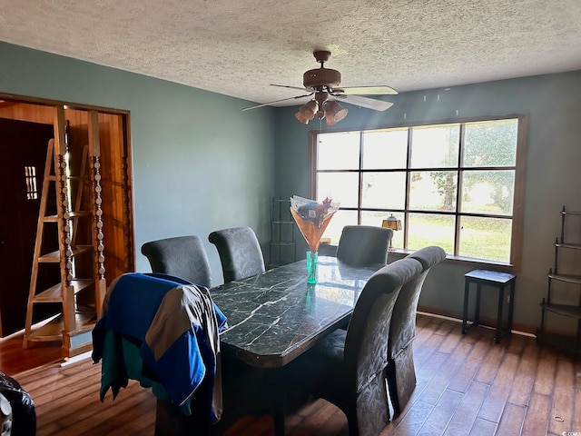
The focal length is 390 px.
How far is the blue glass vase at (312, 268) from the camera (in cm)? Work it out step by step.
Edges: (311, 251), (311, 284)
Real size: about 23.5 cm
Apparent size = 284 - 251 = 33 px
Depth = focal length * real size / apparent size = 390 * 23.5 / 33 = 277.7 cm
